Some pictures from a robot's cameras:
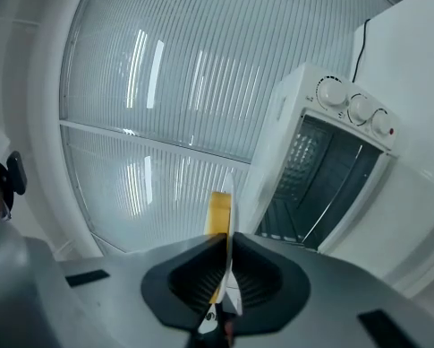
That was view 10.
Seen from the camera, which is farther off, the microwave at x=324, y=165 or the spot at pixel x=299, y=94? microwave at x=324, y=165
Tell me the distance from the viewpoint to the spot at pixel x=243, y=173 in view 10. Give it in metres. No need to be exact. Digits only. 0.53
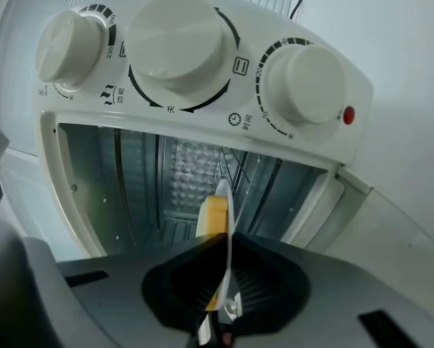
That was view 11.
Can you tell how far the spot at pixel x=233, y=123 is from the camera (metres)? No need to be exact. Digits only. 0.06
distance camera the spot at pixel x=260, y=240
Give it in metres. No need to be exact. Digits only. 0.09
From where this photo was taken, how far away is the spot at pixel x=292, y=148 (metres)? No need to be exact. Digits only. 0.07
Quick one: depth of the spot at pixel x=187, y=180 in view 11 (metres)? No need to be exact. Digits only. 0.35
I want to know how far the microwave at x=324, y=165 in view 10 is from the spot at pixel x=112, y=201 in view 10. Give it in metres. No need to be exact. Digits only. 1.13
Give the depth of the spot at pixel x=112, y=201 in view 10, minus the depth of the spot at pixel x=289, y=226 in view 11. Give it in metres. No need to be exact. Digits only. 0.65
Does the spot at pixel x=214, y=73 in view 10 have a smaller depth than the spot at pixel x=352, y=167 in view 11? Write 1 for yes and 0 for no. 0
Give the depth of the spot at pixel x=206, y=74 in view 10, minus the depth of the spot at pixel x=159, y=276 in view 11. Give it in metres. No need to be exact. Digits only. 0.36
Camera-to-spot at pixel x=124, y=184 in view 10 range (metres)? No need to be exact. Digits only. 0.69
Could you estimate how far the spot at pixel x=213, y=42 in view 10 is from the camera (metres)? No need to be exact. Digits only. 0.35
